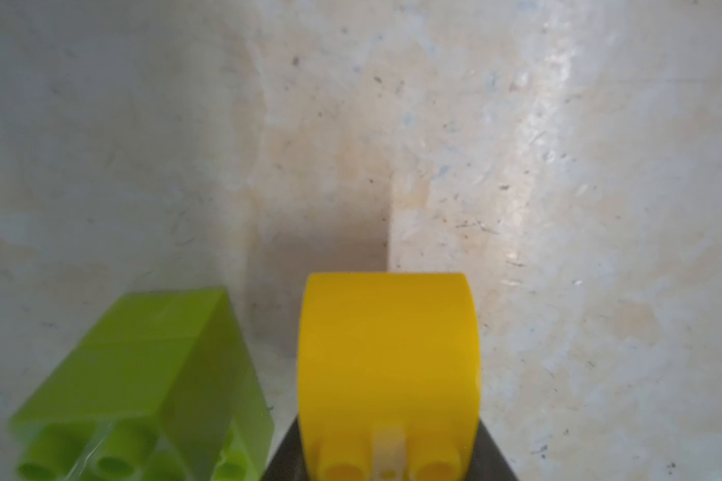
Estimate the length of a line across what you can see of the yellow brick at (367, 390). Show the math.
True size: about 3.5 cm
Opposite edges: (297, 390), (480, 390)
Size in pixels = 480 - 297 = 183 px
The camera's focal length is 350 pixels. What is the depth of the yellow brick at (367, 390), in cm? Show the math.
Depth = focal length * true size / size in pixels = 350 * 3.5 / 183 = 6.7 cm
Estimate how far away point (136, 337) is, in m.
0.09
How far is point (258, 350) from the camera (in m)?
0.11
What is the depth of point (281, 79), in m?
0.07
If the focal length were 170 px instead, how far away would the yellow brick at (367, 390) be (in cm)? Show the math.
Depth = focal length * true size / size in pixels = 170 * 3.5 / 183 = 3.3 cm
